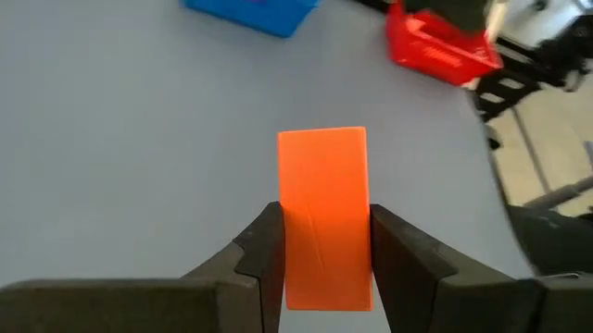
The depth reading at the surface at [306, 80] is 34.0 cm.
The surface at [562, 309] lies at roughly 3.5 cm from the camera.
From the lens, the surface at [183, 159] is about 24.2 cm away.
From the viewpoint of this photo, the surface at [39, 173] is 20.0 cm away.
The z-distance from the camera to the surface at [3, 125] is 20.5 cm.
